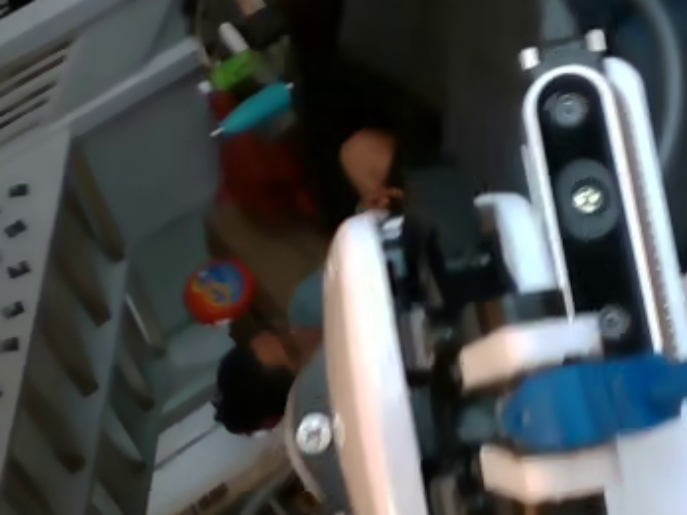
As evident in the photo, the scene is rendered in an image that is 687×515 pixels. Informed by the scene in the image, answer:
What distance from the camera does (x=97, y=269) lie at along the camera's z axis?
3.965 metres

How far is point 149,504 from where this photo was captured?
400.0 centimetres

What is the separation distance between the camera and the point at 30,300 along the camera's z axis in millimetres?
3411

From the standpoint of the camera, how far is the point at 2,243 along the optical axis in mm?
3562

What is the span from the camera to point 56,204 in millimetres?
3618

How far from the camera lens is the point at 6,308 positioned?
341.1 cm

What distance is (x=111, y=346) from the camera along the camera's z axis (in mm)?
3912

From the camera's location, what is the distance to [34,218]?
11.807 feet

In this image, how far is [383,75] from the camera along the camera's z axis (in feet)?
6.842
